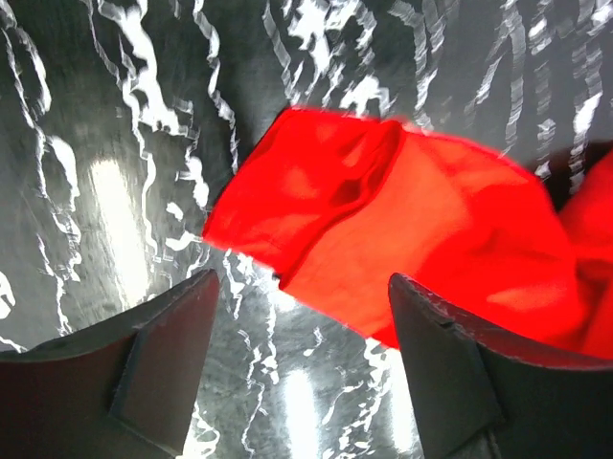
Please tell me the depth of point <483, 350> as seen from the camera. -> 7.4 cm.
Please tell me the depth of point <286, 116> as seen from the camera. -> 23.2 cm.
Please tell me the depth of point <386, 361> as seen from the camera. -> 32.0 cm.
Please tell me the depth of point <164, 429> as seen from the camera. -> 9.6 cm.
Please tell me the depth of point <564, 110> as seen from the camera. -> 28.7 cm.
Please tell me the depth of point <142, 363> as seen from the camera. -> 8.2 cm.
